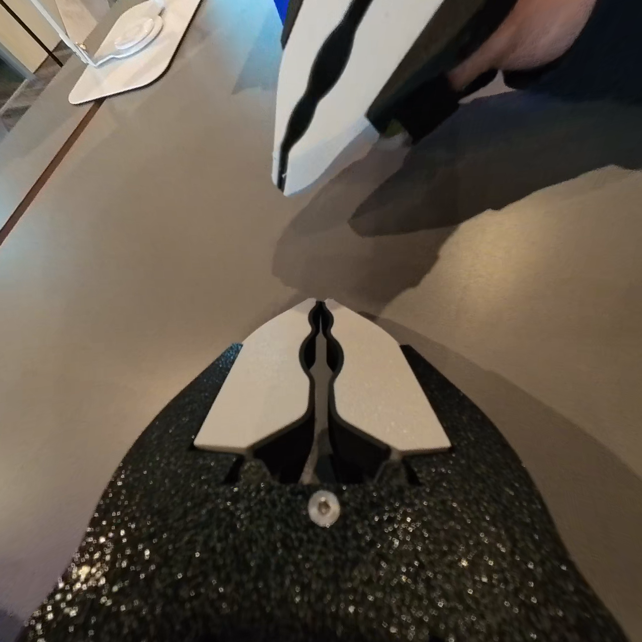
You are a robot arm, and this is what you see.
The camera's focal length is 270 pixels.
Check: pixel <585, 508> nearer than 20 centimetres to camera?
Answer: yes
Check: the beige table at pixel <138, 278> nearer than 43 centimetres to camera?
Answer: yes
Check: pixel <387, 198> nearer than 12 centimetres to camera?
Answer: no
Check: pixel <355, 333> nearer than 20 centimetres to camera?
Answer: yes
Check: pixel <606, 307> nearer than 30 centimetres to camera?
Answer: yes
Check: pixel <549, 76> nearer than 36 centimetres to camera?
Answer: yes
